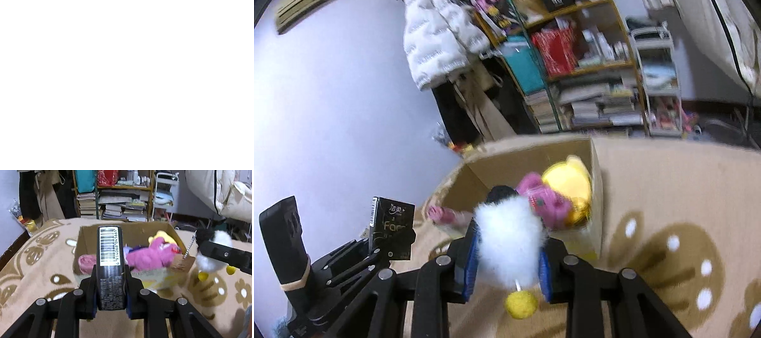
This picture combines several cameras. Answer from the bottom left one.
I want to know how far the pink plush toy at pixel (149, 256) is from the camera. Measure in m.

Approximately 0.217 metres.

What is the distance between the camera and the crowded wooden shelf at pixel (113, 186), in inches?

Looks like 39.0 inches.

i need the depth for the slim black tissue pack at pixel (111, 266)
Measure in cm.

Close to 8.3 centimetres.

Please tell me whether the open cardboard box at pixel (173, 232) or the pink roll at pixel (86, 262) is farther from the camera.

I think the open cardboard box.

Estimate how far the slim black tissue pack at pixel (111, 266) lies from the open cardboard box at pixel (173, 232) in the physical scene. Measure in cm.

27.1 centimetres

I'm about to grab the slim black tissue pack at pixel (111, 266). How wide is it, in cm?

About 1.9 centimetres across.

